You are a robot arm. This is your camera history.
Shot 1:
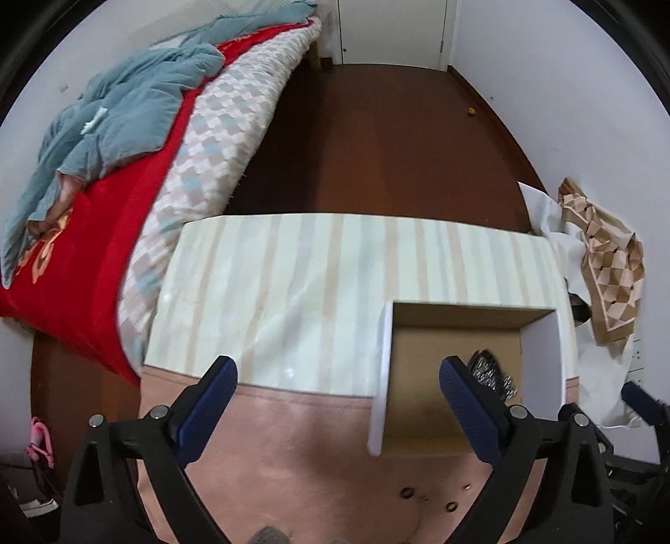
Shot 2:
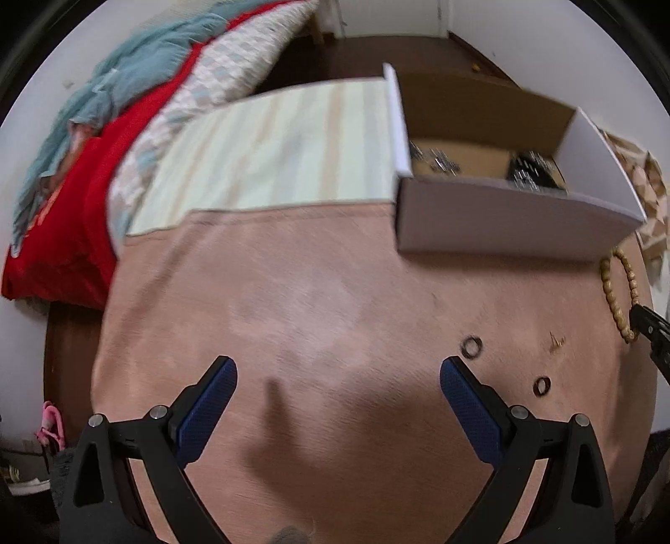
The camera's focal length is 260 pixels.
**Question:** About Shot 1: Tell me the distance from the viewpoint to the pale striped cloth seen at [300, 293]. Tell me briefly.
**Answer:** Estimated at 0.274 m.

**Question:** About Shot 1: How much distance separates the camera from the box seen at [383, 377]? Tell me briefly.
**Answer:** It's about 0.174 m away.

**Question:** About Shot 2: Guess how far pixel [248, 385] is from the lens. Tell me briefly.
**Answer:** Depth: 0.144 m.

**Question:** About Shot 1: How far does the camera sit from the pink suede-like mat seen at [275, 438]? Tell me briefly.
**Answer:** The camera is 0.217 m from the pink suede-like mat seen at [275, 438].

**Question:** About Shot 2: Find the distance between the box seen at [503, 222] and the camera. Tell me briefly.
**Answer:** 0.111 m, roughly.

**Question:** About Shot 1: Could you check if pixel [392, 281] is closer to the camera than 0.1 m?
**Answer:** no

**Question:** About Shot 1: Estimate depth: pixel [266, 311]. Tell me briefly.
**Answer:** It's roughly 0.268 m from the lens.

